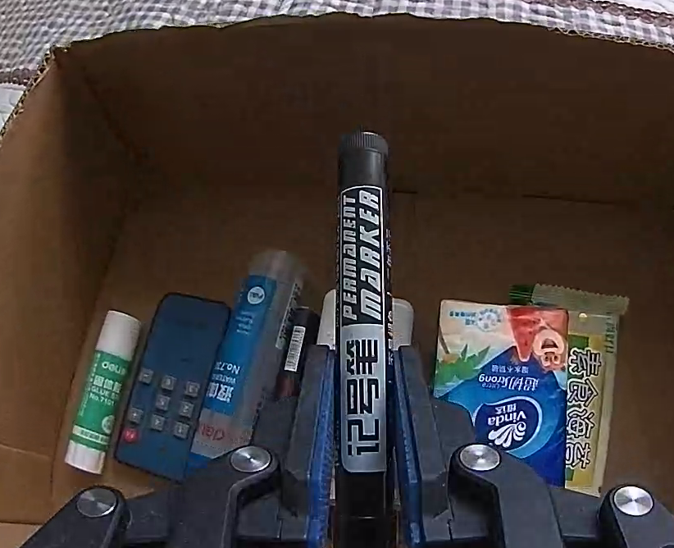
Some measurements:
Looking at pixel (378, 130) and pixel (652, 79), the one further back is pixel (378, 130).
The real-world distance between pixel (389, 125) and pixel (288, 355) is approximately 109 millimetres.
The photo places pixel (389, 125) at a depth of 216 millimetres.
